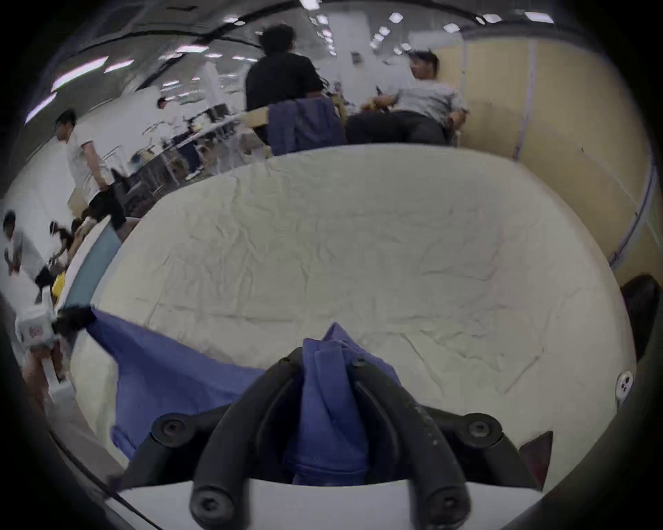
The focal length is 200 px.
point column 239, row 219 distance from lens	476 millimetres.
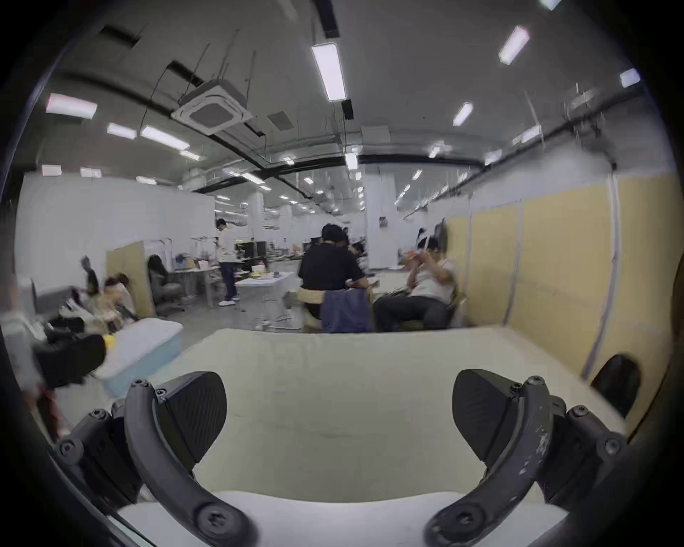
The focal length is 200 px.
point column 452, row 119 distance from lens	4803 millimetres.
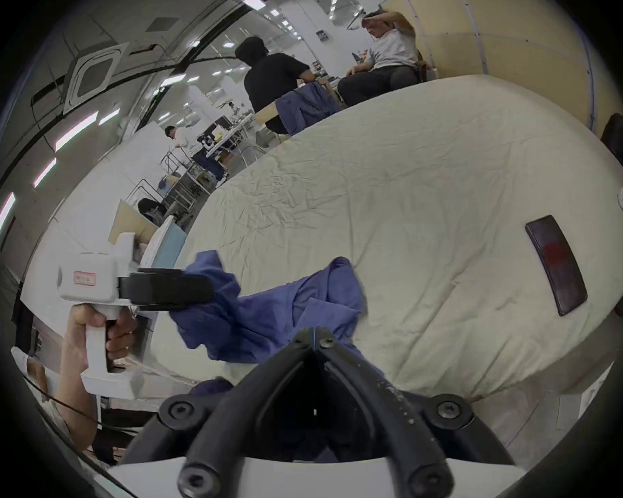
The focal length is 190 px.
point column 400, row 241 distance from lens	312 millimetres.
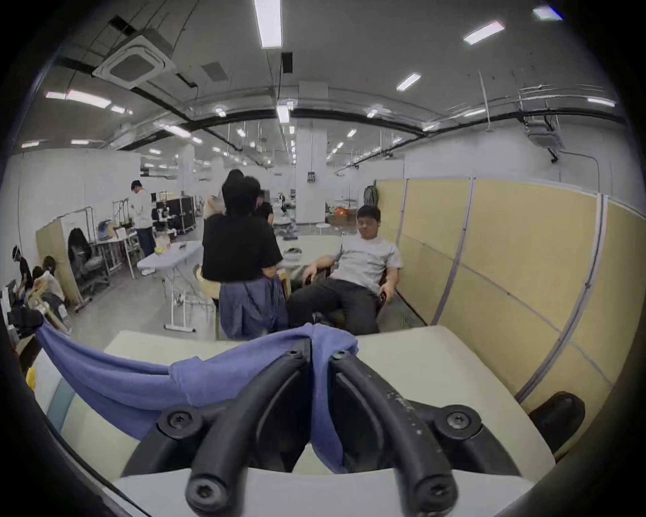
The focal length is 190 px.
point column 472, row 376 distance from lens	567 millimetres.
